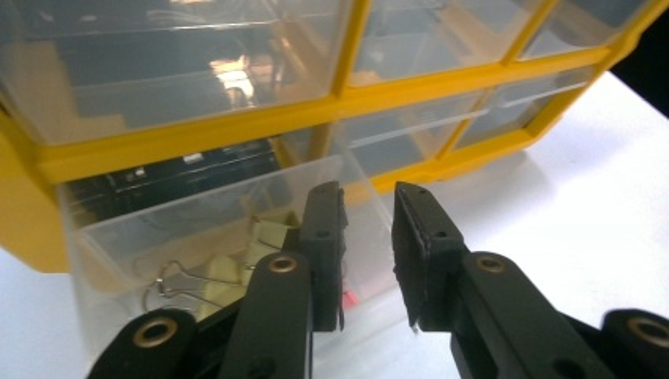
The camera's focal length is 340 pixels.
Which is the more faraway one, pixel (48,130) or pixel (586,338)? pixel (48,130)
What is the distance between the camera and pixel (480,177)? Give it in centimetres. A rough figure will do. roughly 32 cm
How much distance separates the camera from pixel (641,300)? Give it in centimetres. A rough figure will do. roughly 29 cm
So how far away from us is pixel (441,262) in this picture? Give it in centimetres. A rough figure will do. roughly 8 cm
What's nearer the camera in this picture, pixel (611,206) or pixel (160,209)? pixel (160,209)
